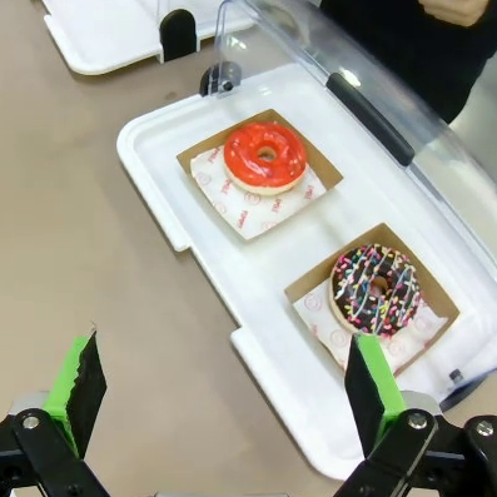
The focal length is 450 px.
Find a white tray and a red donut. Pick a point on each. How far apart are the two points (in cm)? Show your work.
White tray: pixel (287, 361), depth: about 41.0 cm
Red donut: pixel (266, 153), depth: about 49.9 cm
Gap in the image plane: about 20.8 cm
Depth gap = 49.9 - 41.0 = 8.9 cm
Straight-line distance = sqrt(gap in the image plane^2 + depth gap^2) = sqrt(20.8^2 + 8.9^2) = 22.6 cm
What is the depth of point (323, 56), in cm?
36.1
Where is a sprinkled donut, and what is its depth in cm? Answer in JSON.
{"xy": [377, 294], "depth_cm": 41.5}
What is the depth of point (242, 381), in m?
0.407
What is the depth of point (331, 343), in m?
0.407
